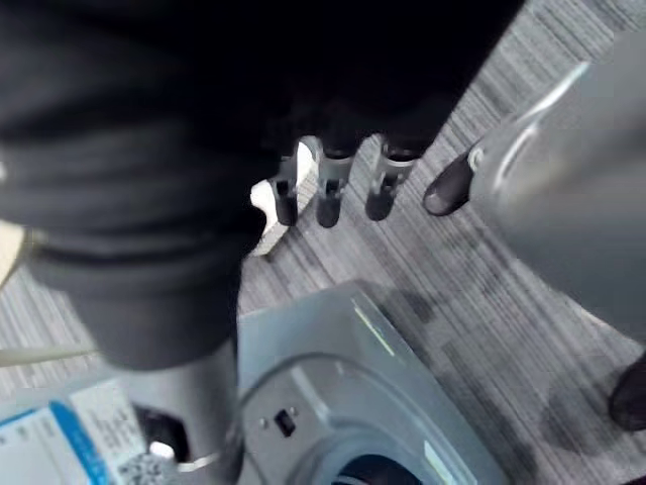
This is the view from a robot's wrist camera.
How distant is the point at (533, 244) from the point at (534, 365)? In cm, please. 50.6 cm
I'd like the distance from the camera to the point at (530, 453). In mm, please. 518 mm
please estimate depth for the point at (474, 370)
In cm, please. 54.0 cm
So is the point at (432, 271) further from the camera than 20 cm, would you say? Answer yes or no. yes
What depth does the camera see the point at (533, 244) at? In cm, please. 12.8 cm
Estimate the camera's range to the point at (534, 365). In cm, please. 50.8 cm
